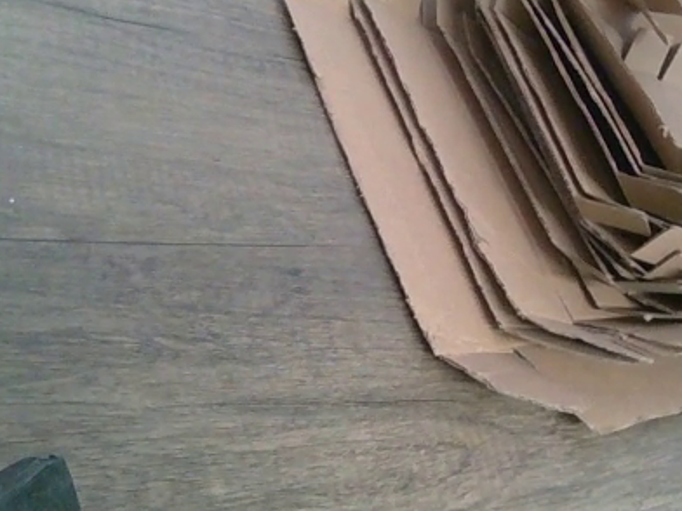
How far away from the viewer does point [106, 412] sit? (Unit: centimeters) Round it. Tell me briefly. From where the picture was taken, point [106, 412] is about 22 cm away.
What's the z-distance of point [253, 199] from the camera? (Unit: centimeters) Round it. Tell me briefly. Seen from the camera, point [253, 199] lies at a depth of 31 cm.
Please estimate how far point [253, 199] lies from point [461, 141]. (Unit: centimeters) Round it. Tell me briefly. The segment joining point [253, 199] and point [461, 141] has a length of 16 cm.
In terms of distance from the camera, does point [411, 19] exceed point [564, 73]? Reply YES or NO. YES
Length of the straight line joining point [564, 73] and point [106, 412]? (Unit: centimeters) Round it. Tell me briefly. The vector from point [564, 73] to point [106, 412] has a length of 33 cm.
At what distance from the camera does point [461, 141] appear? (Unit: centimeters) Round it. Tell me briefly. The depth of point [461, 141] is 41 cm.
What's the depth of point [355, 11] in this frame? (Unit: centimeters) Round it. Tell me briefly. The camera sees point [355, 11] at a depth of 46 cm.
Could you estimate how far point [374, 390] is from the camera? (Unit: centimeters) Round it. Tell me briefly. In camera coordinates, point [374, 390] has a depth of 28 cm.
